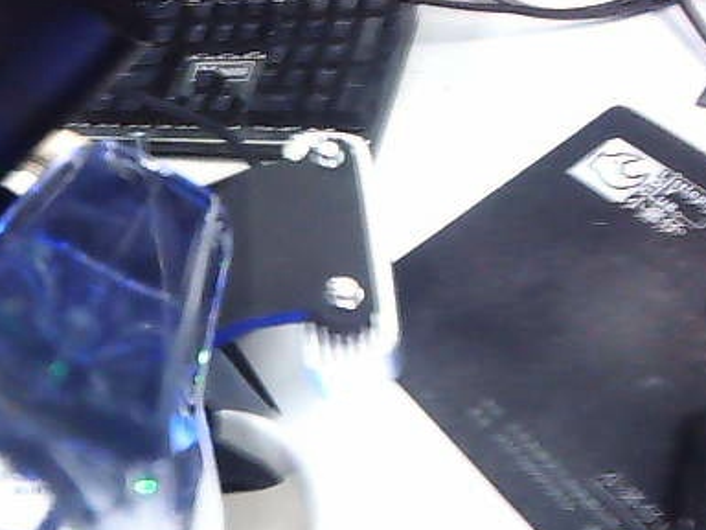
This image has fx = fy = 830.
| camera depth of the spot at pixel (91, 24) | 159 millimetres |
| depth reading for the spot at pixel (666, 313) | 415 millimetres |
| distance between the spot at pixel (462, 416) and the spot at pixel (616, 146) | 184 millimetres |
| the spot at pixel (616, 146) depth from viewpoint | 481 millimetres |
